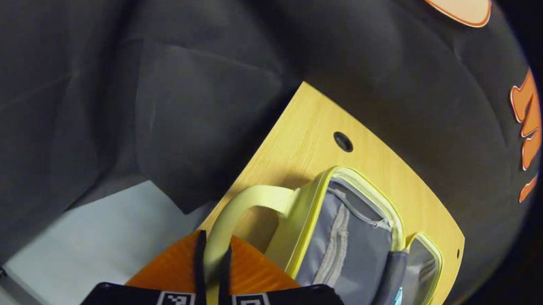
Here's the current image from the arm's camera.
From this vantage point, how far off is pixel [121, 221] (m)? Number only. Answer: 0.598
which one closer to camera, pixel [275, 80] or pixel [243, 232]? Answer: pixel [243, 232]
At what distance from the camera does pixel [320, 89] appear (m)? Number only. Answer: 0.544
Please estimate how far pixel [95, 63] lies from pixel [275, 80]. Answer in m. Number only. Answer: 0.445
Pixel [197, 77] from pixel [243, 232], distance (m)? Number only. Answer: 0.462
